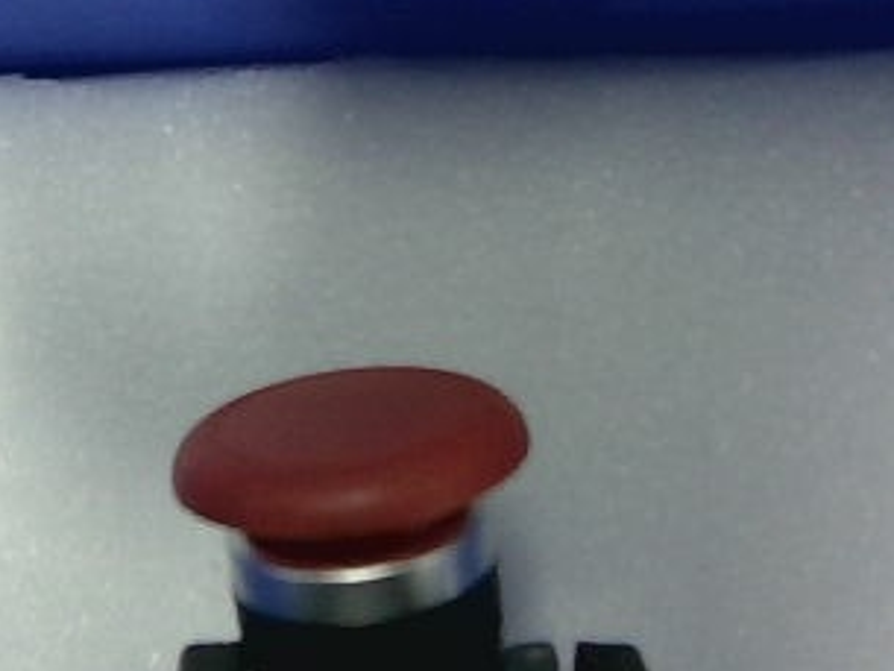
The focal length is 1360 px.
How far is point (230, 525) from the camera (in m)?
0.151
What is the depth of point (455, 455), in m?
0.150
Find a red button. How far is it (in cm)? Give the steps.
Location: (353, 467)
Opposite edges: (177, 490), (529, 444)
Apparent size = sqrt((529 - 177)^2 + (490 - 444)^2) = 355 px
Actual size: about 4.0 cm
Distance = focal length * actual size / apparent size = 1360 * 4.0 / 355 = 15.3 cm
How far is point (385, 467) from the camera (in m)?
0.148
